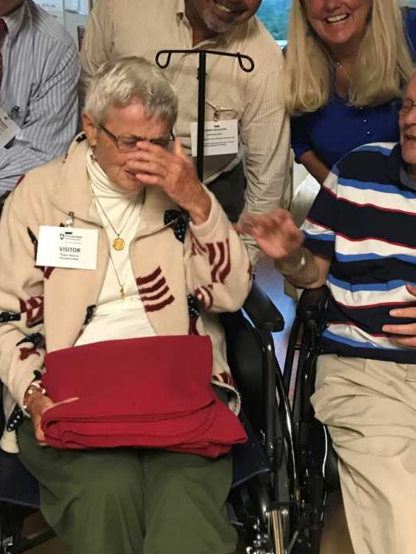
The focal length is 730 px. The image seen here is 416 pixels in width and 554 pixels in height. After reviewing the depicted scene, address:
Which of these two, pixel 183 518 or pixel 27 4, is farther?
pixel 27 4

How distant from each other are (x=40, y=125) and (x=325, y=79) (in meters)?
0.76

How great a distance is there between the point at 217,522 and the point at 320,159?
1116 mm

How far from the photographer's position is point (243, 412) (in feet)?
5.47

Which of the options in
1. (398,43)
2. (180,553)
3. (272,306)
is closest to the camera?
(180,553)

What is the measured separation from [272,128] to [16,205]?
75 centimetres

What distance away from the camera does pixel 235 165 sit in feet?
6.76

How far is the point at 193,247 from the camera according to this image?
5.21ft

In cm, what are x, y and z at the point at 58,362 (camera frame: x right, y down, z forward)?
(-29, 17, 145)

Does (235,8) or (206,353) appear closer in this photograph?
(206,353)

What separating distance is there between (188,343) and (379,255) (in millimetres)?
503

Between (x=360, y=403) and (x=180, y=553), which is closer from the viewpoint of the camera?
(x=180, y=553)

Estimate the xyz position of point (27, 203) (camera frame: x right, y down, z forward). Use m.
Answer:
(-0.39, -0.16, 1.57)

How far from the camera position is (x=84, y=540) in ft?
4.36

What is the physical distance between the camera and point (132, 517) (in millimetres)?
1357

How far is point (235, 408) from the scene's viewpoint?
63.3 inches

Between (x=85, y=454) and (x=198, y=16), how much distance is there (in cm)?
113

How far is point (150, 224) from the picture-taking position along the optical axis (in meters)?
1.59

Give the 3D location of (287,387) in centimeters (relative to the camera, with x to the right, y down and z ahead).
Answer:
(17, 24, 160)

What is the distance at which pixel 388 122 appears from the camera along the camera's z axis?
1.92 m

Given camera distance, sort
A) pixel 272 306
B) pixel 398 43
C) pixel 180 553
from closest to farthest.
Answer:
pixel 180 553 → pixel 272 306 → pixel 398 43

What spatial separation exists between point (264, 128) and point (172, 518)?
1.07 meters

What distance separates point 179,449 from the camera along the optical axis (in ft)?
4.70
